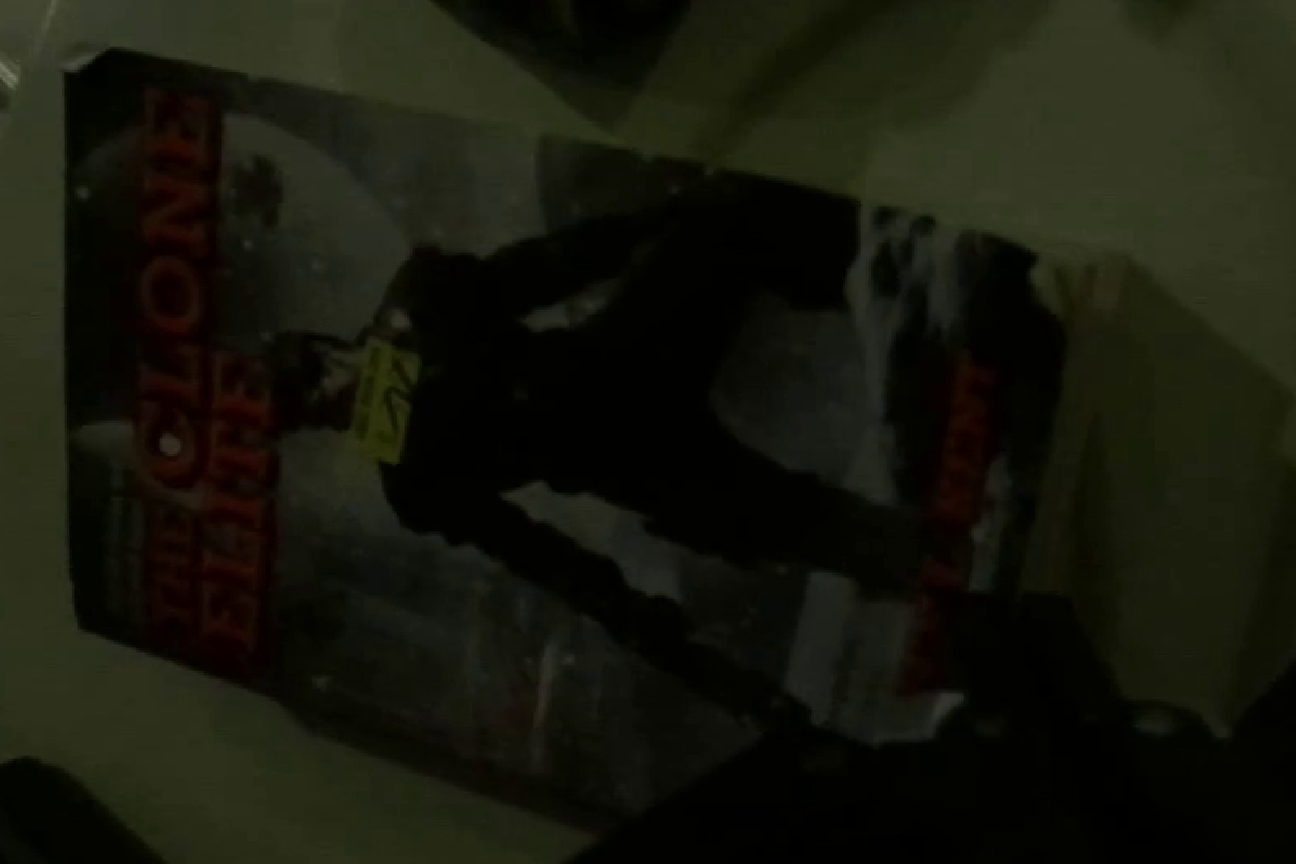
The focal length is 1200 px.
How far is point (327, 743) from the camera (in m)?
0.252
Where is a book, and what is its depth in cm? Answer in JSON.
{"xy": [561, 420], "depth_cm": 17.8}
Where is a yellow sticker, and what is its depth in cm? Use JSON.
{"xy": [393, 363], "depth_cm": 18.4}
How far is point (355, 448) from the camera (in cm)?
18.9
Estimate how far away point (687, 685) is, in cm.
18.1
